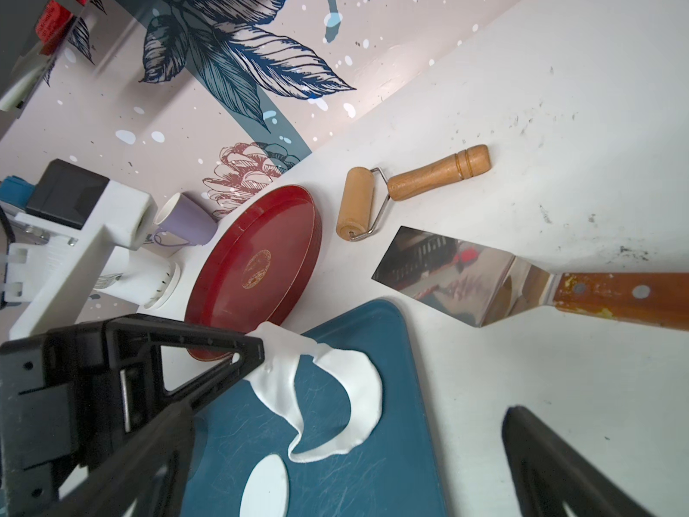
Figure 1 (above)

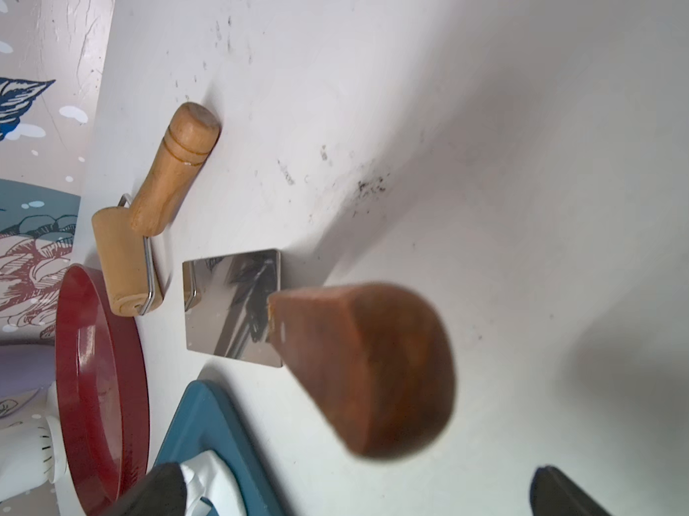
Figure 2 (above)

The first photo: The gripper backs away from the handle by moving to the left.
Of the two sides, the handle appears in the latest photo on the left.
